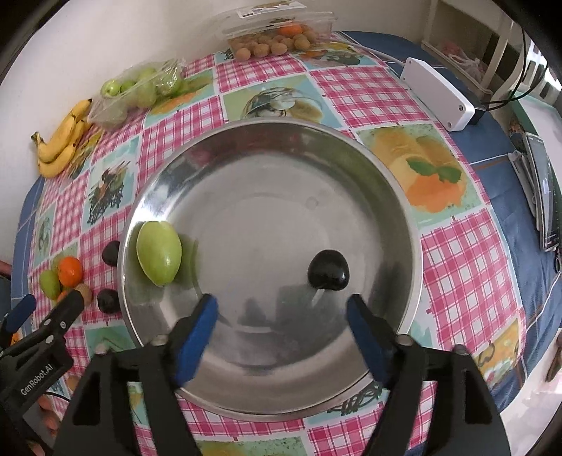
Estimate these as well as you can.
1. For the sentence 'the steel plate at (386, 183) is ___ than the dark cherry at (328, 270)', which word would give a wrong statement, smaller or bigger? Return JSON.
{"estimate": "smaller"}
2. Would the steel plate at (386, 183) be cut away before the middle if you cropped the photo bit by bit from its right side? Return JSON.
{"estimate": "yes"}
3. To drag the steel plate at (386, 183) toward the centre of the photo, which way should it be pulled, left or right? Return JSON.
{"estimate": "left"}
4. Horizontally speaking, is the green oval fruit at (158, 257) between the dark cherry at (328, 270) and the right edge of the image? Return JSON.
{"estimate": "no"}
5. A tally swapped the sizes of the two items. Which item, the dark cherry at (328, 270) or the steel plate at (386, 183), did it record as the large one? Return JSON.
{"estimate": "the dark cherry"}
6. Would it be a mistake to describe the dark cherry at (328, 270) as being to the right of the green oval fruit at (158, 257) in this photo? Return JSON.
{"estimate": "no"}
